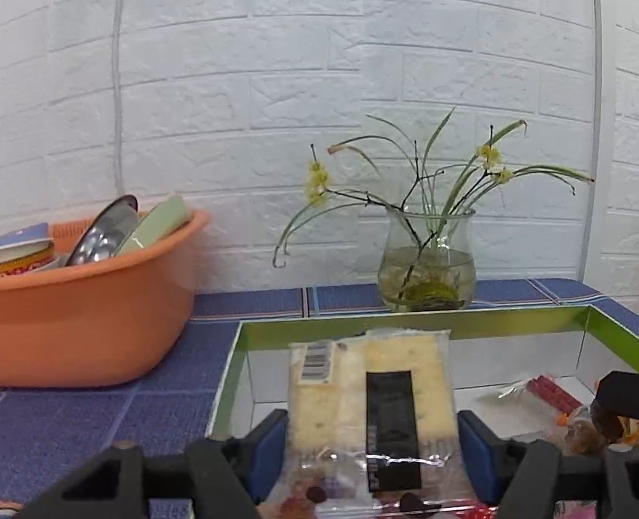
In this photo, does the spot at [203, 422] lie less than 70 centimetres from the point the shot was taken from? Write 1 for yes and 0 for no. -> 1
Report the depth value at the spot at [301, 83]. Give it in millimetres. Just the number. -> 519
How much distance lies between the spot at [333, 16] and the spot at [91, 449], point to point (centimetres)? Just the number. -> 52.5
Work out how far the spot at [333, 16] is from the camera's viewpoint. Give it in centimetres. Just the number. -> 49.6
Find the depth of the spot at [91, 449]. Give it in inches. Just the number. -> 10.5
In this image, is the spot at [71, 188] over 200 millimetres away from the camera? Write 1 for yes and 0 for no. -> 1
